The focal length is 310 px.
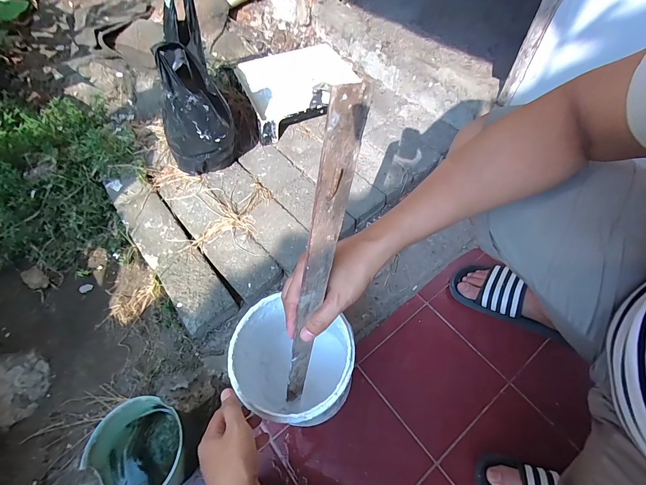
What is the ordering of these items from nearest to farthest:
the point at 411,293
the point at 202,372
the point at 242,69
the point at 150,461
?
the point at 150,461 < the point at 202,372 < the point at 411,293 < the point at 242,69

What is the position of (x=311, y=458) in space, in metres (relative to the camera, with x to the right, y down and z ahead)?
(-0.021, 0.378, 0.543)

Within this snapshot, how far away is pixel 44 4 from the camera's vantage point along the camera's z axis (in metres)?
1.213

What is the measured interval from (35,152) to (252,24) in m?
0.923

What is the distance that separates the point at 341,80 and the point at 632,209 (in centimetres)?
91.2

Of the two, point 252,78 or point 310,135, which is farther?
point 252,78

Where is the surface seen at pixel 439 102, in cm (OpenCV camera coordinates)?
(34.8, -41.8, 92.9)

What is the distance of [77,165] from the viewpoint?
883 mm

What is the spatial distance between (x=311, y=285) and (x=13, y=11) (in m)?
1.470

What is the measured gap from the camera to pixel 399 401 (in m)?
0.581

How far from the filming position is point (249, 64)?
1.048 meters

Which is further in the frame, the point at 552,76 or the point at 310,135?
the point at 310,135

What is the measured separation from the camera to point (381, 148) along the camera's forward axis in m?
0.908

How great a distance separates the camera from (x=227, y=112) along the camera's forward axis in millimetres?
756

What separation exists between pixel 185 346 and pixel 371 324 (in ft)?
1.305

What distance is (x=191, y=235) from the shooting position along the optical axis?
0.777m

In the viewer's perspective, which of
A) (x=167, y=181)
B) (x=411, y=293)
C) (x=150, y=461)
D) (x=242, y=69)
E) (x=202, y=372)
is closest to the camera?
(x=150, y=461)

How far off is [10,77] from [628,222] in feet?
5.346

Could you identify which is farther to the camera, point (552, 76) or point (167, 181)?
point (167, 181)

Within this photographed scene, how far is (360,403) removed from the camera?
1.898 ft

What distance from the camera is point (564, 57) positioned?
63.6 centimetres

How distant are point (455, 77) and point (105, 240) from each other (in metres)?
1.055

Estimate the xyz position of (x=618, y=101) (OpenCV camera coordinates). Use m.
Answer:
(0.270, -0.129, 0.284)
